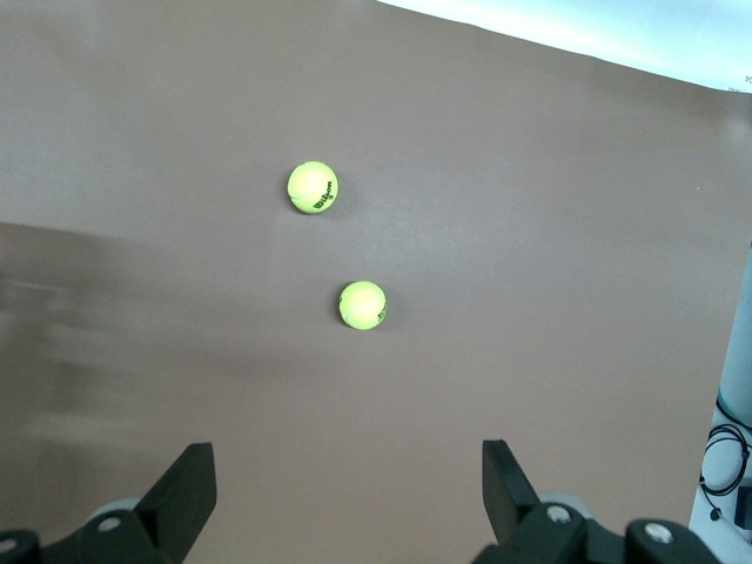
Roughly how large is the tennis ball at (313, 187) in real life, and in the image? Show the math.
Actual span ~ 6.8 cm
Endpoints: (313, 161), (313, 213)
Apparent span = 213 - 161 = 52 px
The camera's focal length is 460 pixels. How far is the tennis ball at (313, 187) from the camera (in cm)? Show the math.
Distance = focal length * actual span / apparent span = 460 * 6.8 / 52 = 60.2 cm
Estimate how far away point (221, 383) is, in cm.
65.9
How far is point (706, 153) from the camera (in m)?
0.730
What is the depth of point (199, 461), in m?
0.141
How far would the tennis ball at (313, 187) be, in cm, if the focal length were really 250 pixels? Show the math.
Distance = focal length * actual span / apparent span = 250 * 6.8 / 52 = 32.7 cm
